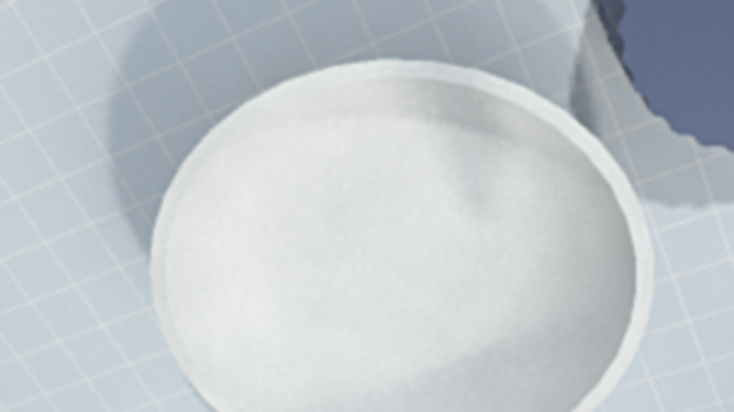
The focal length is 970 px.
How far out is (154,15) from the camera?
0.179 metres

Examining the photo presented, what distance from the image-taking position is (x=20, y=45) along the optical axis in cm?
18.2

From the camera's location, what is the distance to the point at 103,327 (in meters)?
0.214

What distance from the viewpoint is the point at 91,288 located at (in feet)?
0.686

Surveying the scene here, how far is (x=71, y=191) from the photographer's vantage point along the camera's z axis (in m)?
0.197

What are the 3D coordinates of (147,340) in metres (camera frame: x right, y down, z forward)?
(-0.050, 0.030, 0.215)

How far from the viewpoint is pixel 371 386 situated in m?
0.210

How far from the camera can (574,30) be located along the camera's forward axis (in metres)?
0.177

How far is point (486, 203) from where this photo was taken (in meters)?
0.190
